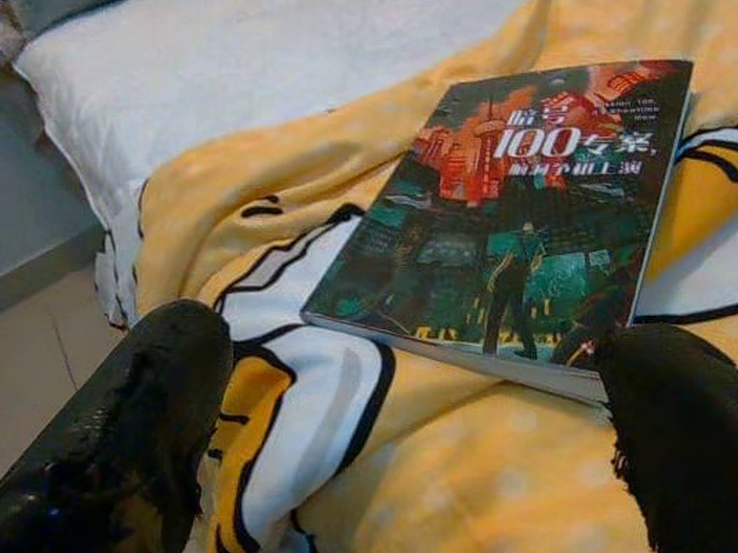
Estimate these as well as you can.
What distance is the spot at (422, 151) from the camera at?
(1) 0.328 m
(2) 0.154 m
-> 1
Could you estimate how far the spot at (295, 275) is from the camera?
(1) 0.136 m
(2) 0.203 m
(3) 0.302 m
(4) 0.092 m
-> 3
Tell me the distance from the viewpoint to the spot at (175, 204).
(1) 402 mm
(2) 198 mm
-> 1
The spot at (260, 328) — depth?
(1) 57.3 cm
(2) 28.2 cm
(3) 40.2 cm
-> 2
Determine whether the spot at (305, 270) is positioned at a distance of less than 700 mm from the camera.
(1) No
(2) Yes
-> 2
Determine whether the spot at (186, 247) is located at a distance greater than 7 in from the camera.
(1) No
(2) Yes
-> 2
